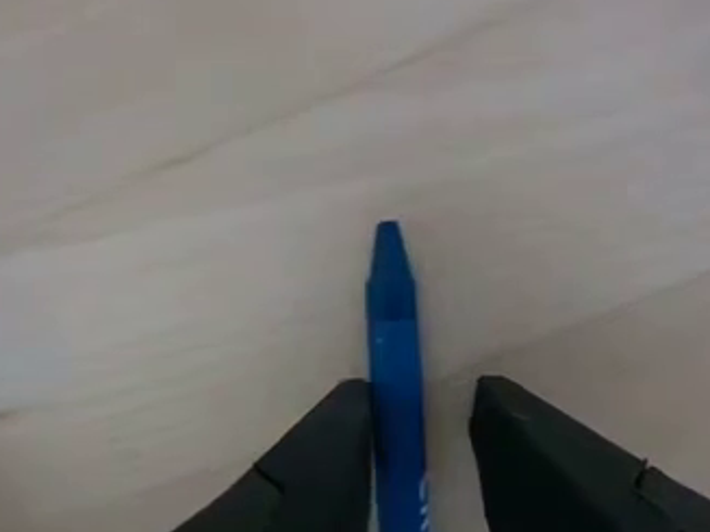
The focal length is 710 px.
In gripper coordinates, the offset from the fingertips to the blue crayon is 1 centimetre left, 2 centimetres up and 0 centimetres forward.
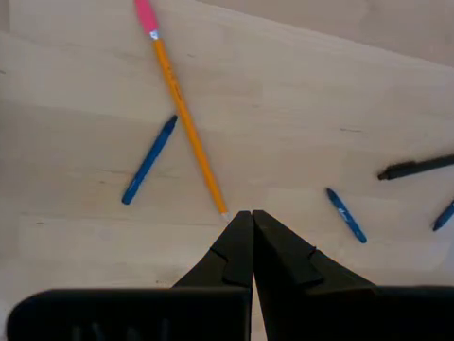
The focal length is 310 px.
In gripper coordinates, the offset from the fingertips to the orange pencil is 6 centimetres left, 9 centimetres up and 15 centimetres forward.
